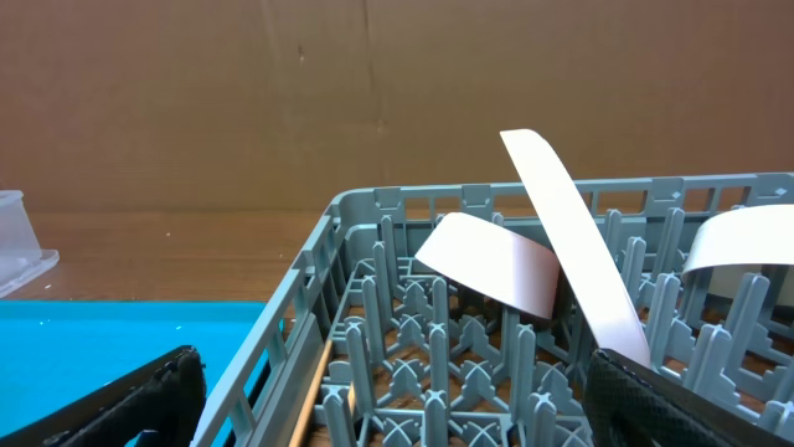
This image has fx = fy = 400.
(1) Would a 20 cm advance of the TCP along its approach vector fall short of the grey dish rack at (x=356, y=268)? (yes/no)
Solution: Yes
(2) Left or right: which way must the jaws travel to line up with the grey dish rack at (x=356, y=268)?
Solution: left
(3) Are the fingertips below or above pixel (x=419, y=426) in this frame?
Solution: Above
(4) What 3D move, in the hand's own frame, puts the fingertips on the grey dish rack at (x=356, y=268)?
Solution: Left by 4.3 cm, down by 16.2 cm, forward by 31.5 cm
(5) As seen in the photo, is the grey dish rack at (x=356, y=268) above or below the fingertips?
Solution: Above
